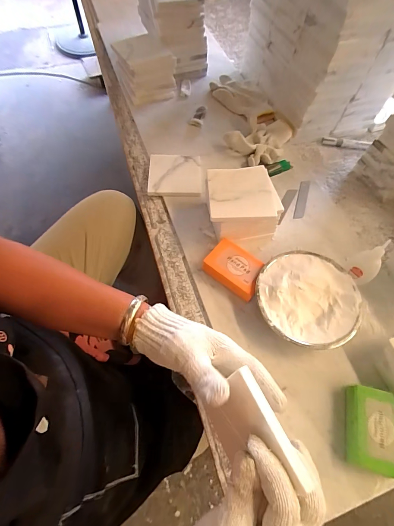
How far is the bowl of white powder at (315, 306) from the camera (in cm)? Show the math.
Opposite edges: (257, 300), (362, 300)
True size ≈ 16.0 cm
Apparent size = 362 - 257 = 105 px
Focal length ≈ 300 px
Depth = focal length · true size / apparent size = 300 · 16.0 / 105 = 45.7 cm
